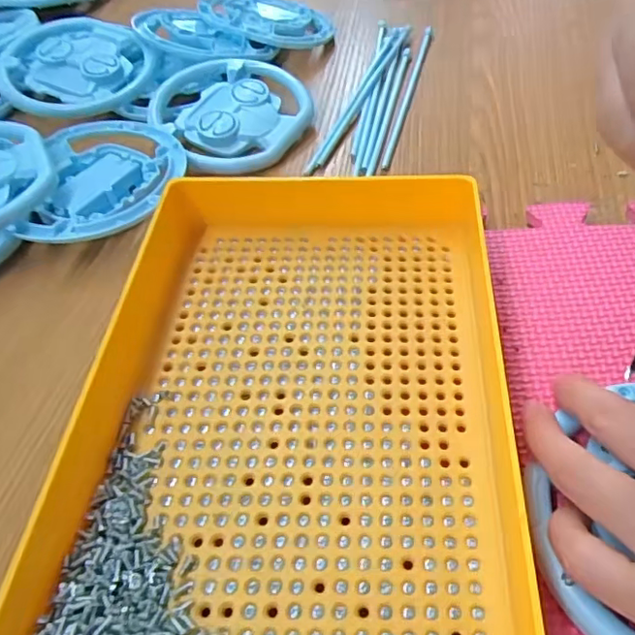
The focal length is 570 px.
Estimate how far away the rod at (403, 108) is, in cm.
40.9
